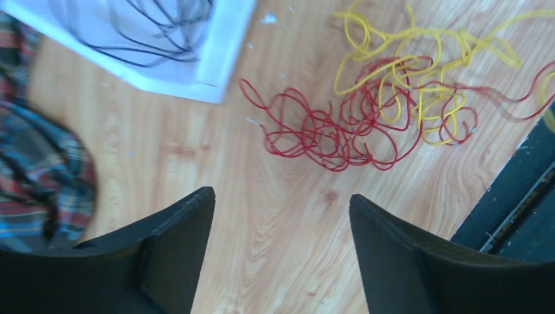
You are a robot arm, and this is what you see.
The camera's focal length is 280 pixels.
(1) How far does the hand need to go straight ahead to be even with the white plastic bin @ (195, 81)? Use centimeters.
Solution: 11cm
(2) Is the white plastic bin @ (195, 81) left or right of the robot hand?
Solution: left
